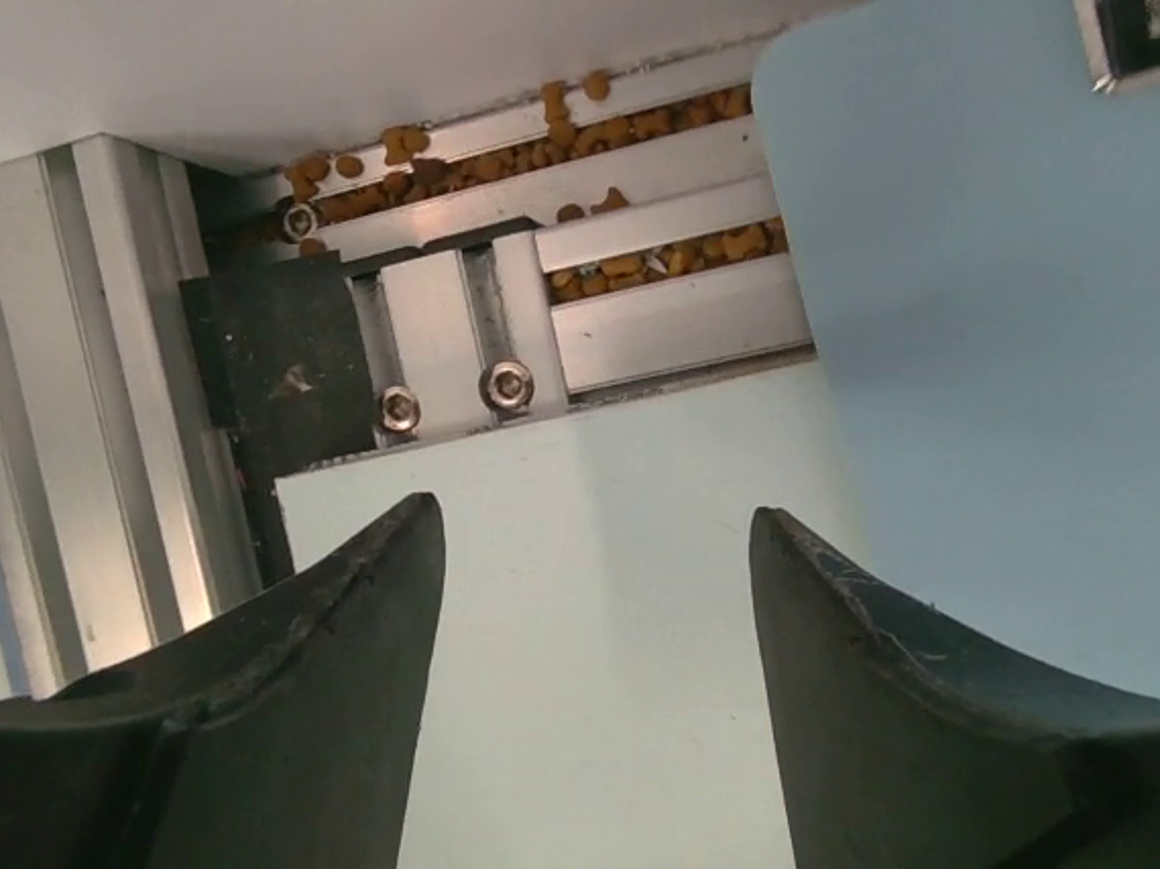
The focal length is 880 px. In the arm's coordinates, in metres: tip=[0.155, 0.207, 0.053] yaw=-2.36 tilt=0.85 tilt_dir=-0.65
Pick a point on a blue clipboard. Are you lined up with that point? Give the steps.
Blue clipboard: pixel (1156, 340)
Where the gripper would land if lowered straight down: (623, 496)
Gap right in the picture ~ 0.102 m
Gap up in the picture ~ 0.032 m
Picture right, in the arm's axes = (cos(yaw), sin(yaw)) = (cos(-2.36), sin(-2.36)) = (-0.710, -0.704)
Picture up, in the arm's axes = (-sin(yaw), cos(yaw)) = (0.704, -0.710)
Move = gap right * picture right + gap up * picture up = 0.102 * (-0.710, -0.704) + 0.032 * (0.704, -0.710) = (-0.050, -0.095) m
New position = tip + move = (0.155, 0.207) + (-0.050, -0.095) = (0.105, 0.112) m
Distance to move = sqrt((-0.050)**2 + (-0.095)**2) = 0.107 m
Lined up (within 0.02 m)? 0.107 >= 0.02, so no
